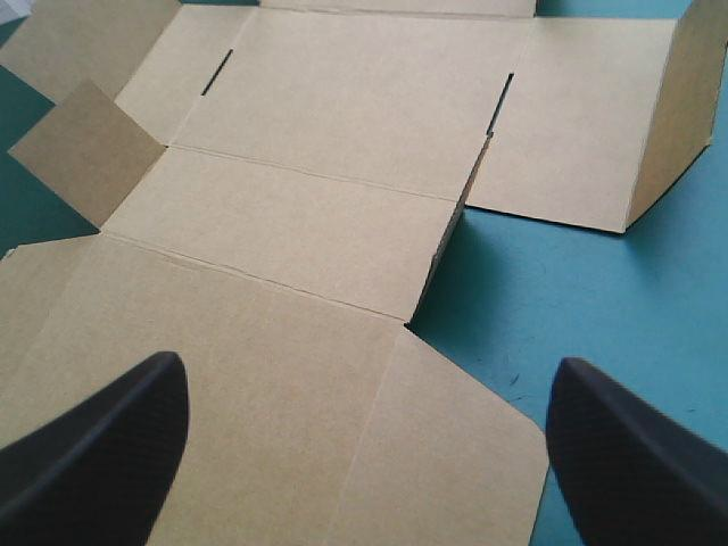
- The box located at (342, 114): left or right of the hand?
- Left.
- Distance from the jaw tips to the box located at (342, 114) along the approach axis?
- About 37.1 centimeters.
